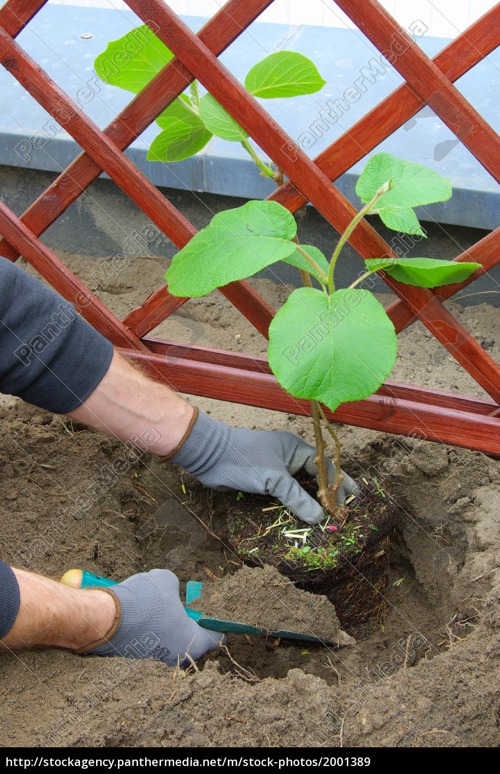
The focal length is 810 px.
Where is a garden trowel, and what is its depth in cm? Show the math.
Location: (193, 614)
Edge pixels: (63, 574), (335, 644)
Apparent size = sqrt((335 - 63)^2 + (644 - 574)^2) = 281 px
Real size ≈ 27.4 cm
Distance from the camera = focal length * real size / apparent size = 810 * 27.4 / 281 = 79.0 cm
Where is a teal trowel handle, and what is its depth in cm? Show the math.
Location: (100, 581)
Edge pixels: (63, 576), (199, 596)
Apparent size = sqrt((199 - 63)^2 + (596 - 576)^2) = 137 px
Real size ≈ 13.5 cm
Distance from the camera = focal length * real size / apparent size = 810 * 13.5 / 137 = 79.8 cm
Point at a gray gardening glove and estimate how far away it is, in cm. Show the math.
Location: (256, 464)
Edge pixels: (182, 441), (358, 494)
Apparent size = sqrt((358 - 182)^2 + (494 - 441)^2) = 184 px
Real size ≈ 19.4 cm
Distance from the camera = focal length * real size / apparent size = 810 * 19.4 / 184 = 85.4 cm
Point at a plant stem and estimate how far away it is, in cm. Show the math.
Location: (316, 418)
Edge pixels: (277, 183), (328, 511)
Apparent size = sqrt((328 - 277)^2 + (511 - 183)^2) = 332 px
Real size ≈ 33.0 cm
Distance from the camera = focal length * real size / apparent size = 810 * 33.0 / 332 = 80.5 cm
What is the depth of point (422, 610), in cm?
83.8
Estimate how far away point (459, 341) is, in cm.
85.0
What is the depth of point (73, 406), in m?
0.820
